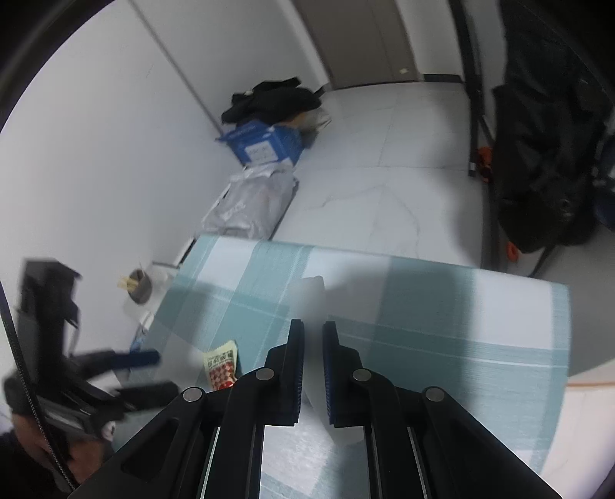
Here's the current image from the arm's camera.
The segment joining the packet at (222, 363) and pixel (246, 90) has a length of 1502 mm.
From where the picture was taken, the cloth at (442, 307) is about 153 mm away.
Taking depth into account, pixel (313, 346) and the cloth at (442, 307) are 101 mm apart.
